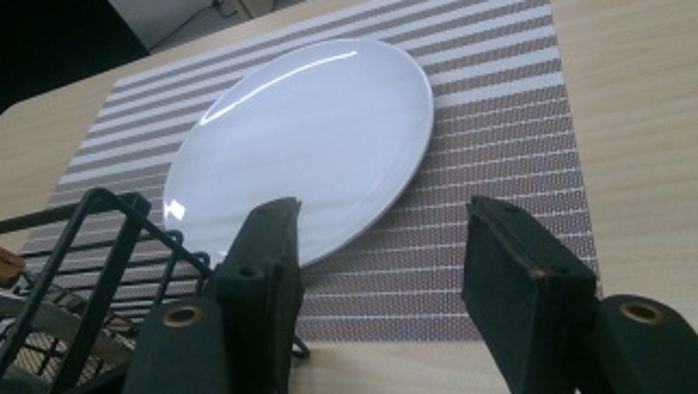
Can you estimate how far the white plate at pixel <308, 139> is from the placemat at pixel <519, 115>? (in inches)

5.5 in

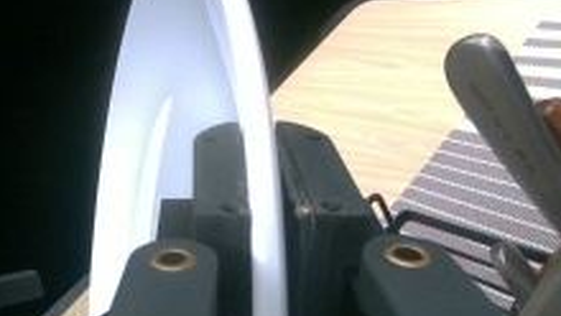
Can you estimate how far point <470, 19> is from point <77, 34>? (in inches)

35.8 in

